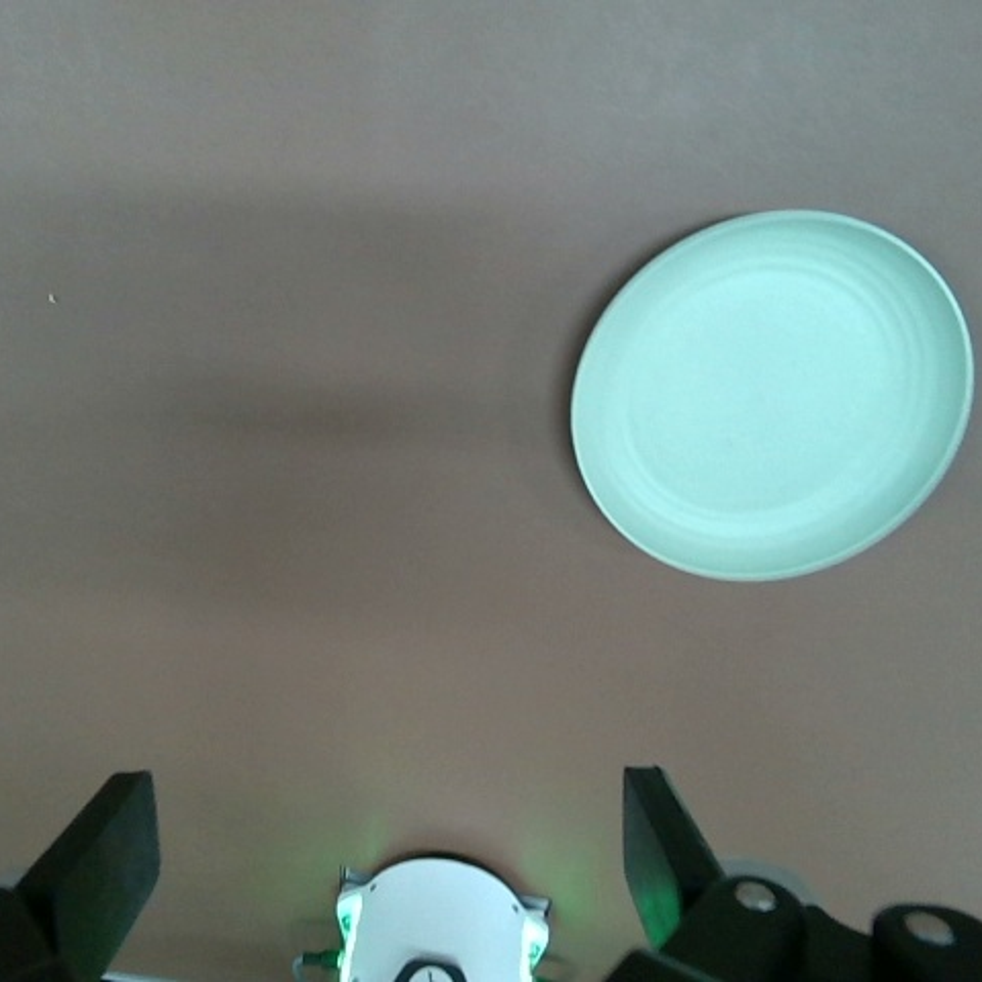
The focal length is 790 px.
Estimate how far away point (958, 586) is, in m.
0.522
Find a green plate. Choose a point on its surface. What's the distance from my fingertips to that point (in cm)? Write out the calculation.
Where the fingertips would meet: pixel (390, 782), depth: about 16.4 cm
Green plate: pixel (776, 377), depth: about 47.7 cm
Forward = object depth - fingertip depth = 47.7 - 16.4 = 31.3 cm
Right of the fingertips: about 21.2 cm
Down from the fingertips: about -13.0 cm
Straight-line distance = sqrt(forward^2 + right^2 + down^2) = sqrt(31.3^2 + 21.2^2 + (-13.0)^2) = 40.0 cm
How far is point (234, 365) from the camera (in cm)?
51.5
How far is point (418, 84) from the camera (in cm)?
43.5
